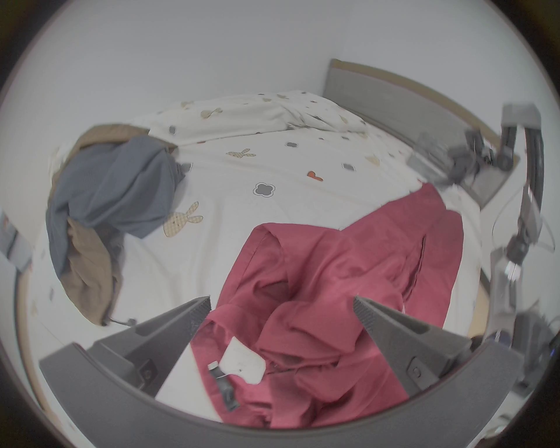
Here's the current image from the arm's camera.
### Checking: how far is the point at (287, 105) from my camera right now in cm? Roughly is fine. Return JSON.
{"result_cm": 51}

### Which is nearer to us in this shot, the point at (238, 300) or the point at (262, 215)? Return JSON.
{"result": "point at (238, 300)"}

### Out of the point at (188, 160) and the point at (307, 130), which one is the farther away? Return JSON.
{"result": "point at (307, 130)"}

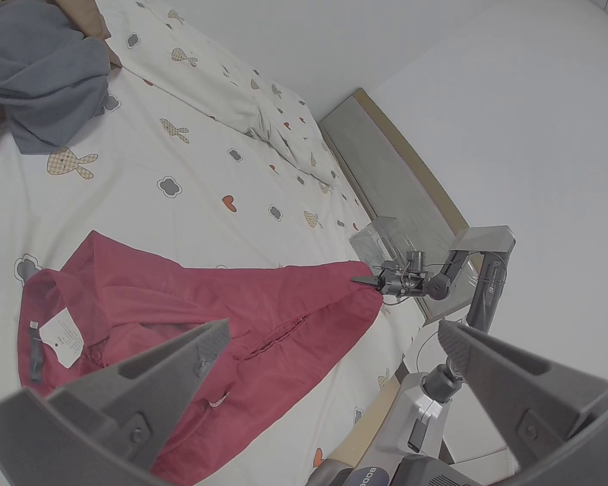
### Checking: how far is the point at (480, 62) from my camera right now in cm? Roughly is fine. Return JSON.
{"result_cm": 88}

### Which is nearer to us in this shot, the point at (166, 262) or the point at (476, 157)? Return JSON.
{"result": "point at (166, 262)"}

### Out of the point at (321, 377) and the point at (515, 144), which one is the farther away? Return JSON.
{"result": "point at (515, 144)"}

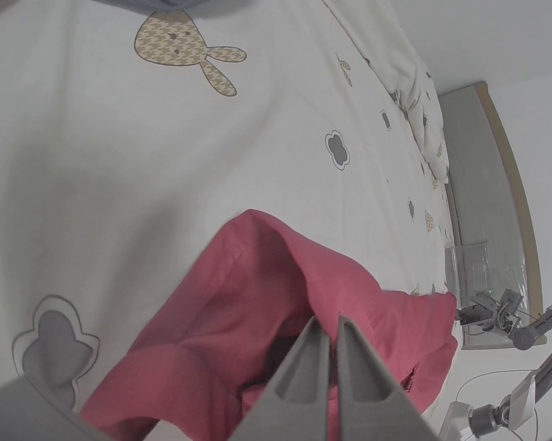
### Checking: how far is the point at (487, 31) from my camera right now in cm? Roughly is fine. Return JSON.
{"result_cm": 51}

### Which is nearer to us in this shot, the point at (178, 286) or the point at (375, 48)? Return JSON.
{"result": "point at (178, 286)"}

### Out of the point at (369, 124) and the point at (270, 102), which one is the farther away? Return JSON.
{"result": "point at (369, 124)"}

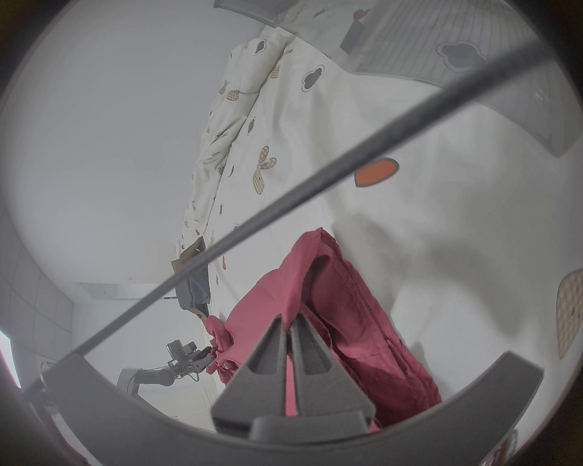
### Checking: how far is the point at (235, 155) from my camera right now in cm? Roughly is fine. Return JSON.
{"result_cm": 41}

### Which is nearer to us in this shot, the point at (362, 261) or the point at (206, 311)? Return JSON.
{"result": "point at (362, 261)"}

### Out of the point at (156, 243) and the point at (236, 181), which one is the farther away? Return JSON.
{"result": "point at (156, 243)"}

